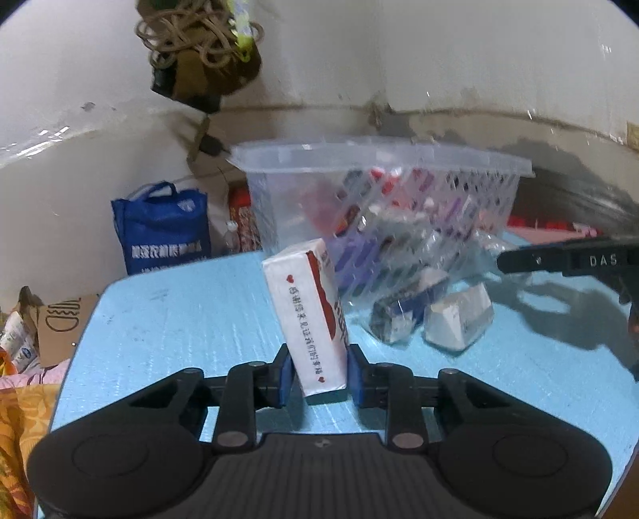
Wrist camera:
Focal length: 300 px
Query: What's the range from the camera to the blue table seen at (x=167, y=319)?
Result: 23.4 cm.
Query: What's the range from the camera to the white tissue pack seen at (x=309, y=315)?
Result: 12.8 cm.
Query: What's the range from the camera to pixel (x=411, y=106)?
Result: 109.2 cm.
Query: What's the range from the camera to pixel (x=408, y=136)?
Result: 116.1 cm.
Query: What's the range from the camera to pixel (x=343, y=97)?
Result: 102.9 cm.
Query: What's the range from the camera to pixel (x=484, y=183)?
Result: 22.0 cm.
